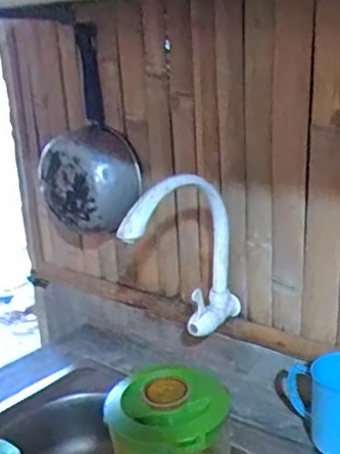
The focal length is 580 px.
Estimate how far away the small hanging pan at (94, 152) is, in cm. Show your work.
Opposite edges: (74, 25), (132, 206)
Physical size ≈ 30.6 cm
Apparent size = √((132 − 74)² + (206 − 25)²) = 190 px
Distance from the camera = focal length × physical size / apparent size = 580 × 30.6 / 190 = 93.4 cm
